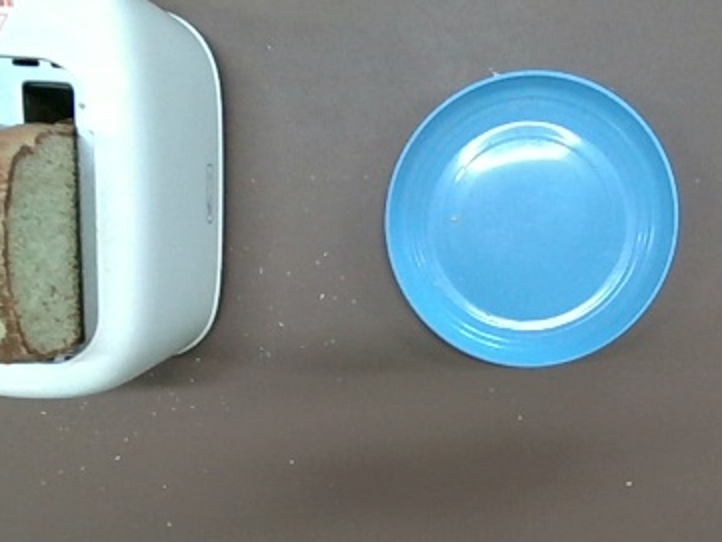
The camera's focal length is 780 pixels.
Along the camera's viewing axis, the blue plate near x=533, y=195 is 54 centimeters out.
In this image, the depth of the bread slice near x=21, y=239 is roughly 33 centimeters.
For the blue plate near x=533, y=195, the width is 20 centimeters.
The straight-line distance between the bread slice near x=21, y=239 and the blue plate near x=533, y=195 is 33 centimeters.
